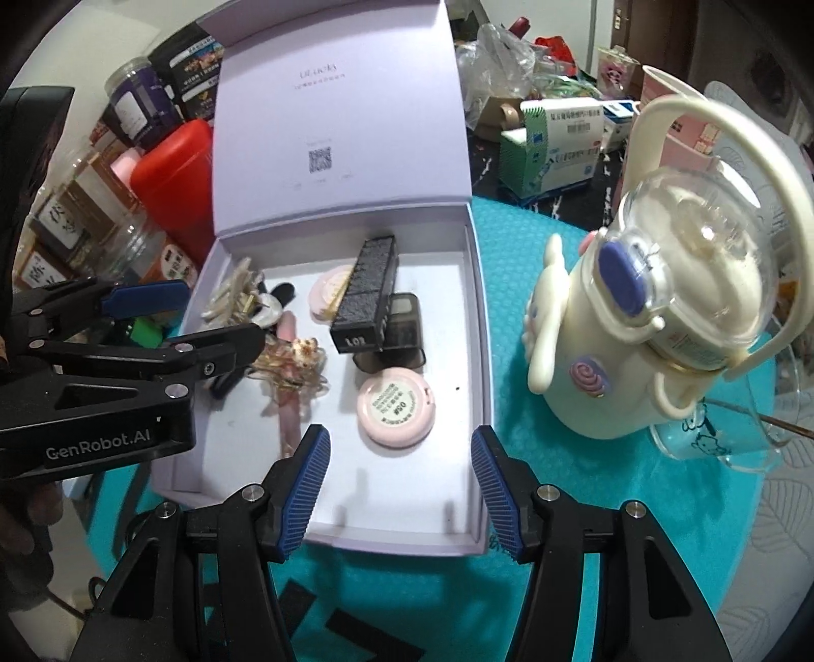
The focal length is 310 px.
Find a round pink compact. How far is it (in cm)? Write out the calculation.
Location: (397, 403)
Edge pixels: (377, 373), (415, 442)
Size in the image = sqrt((415 - 377)^2 + (442 - 373)^2) = 79 px
True size ≈ 4.9 cm
Depth = focal length * true size / size in the image = 310 * 4.9 / 79 = 19.2 cm
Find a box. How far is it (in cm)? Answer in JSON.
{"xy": [549, 157], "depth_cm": 23.1}
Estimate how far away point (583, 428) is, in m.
0.161
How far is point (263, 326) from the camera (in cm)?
22.0
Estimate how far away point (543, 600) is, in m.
0.041
